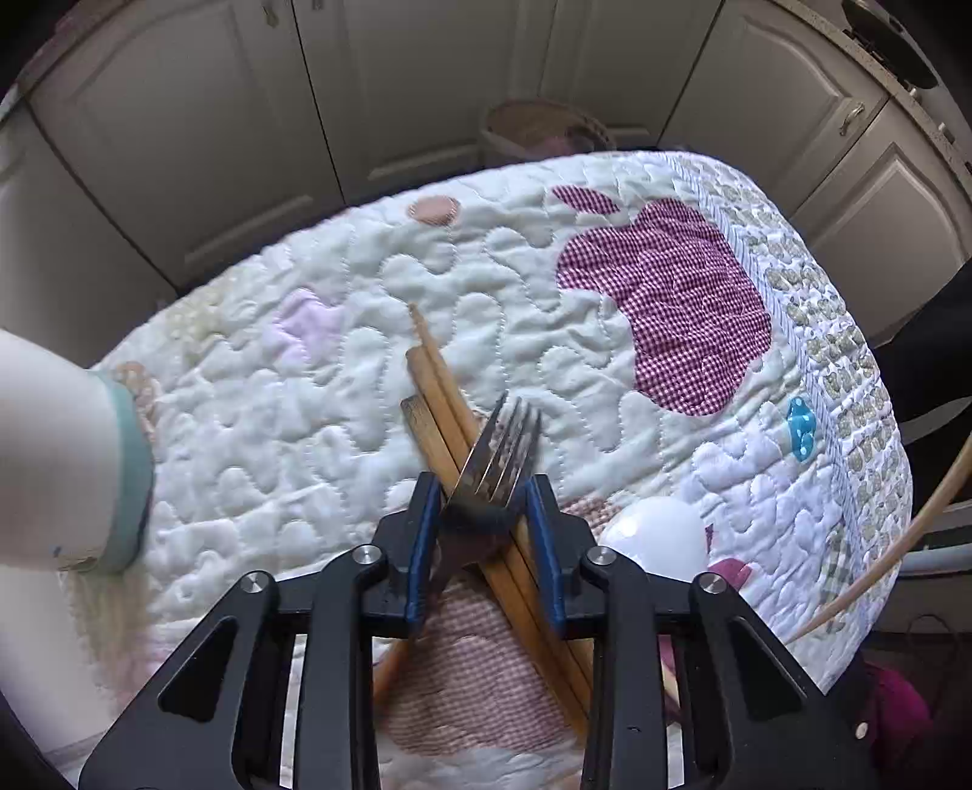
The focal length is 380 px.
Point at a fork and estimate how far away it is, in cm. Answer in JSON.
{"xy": [484, 505], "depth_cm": 11.6}
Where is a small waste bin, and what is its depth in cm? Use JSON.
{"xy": [524, 130], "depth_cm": 64.5}
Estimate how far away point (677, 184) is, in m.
0.189
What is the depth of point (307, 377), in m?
0.139
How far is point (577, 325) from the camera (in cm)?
15.5
